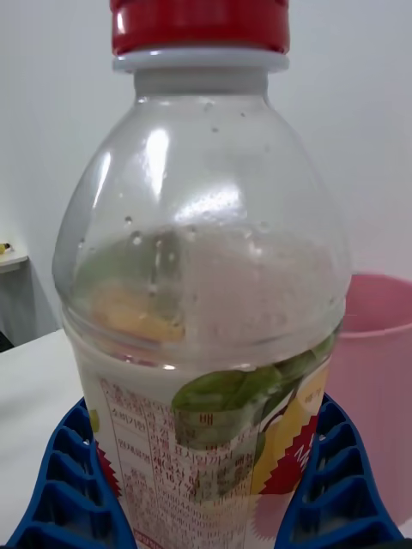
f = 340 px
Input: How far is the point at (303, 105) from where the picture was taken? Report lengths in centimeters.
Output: 39.4 centimeters
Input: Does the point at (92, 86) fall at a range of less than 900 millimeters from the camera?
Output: yes
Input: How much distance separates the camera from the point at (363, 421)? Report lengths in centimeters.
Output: 28.8 centimeters
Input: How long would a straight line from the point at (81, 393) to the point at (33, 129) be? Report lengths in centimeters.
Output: 82.4 centimeters
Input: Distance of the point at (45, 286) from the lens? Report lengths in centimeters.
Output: 146.5 centimeters
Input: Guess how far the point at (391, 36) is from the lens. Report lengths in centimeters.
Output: 31.5 centimeters
